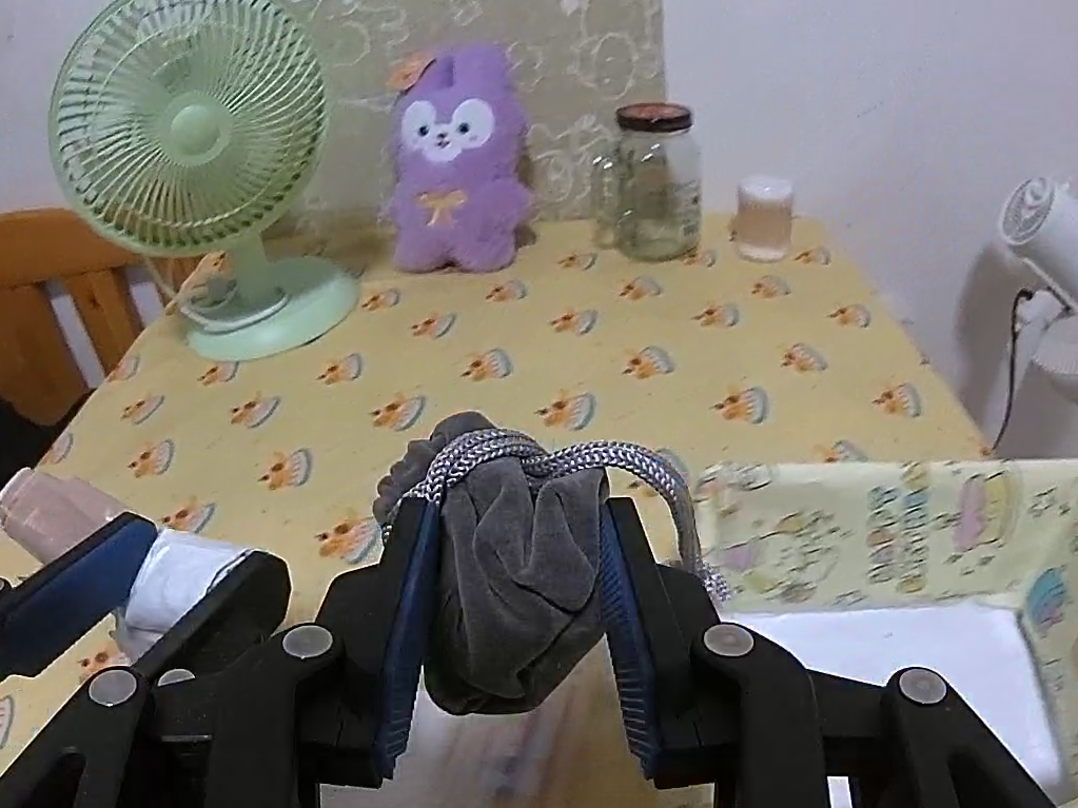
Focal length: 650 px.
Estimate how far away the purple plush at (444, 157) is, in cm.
62.4
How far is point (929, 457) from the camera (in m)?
0.348
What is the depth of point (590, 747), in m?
0.236
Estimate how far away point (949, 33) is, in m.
0.553
